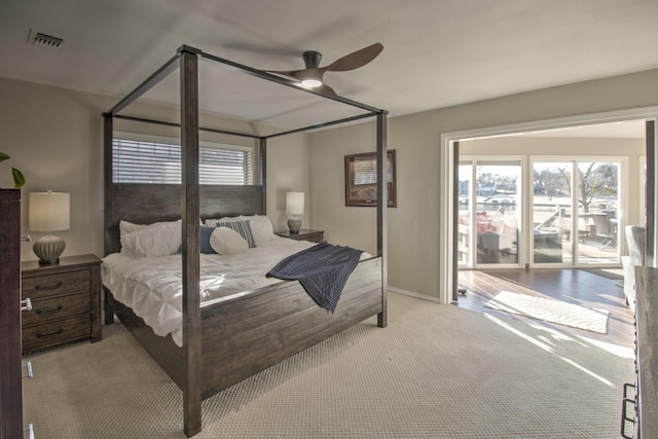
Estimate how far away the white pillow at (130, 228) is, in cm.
334.6
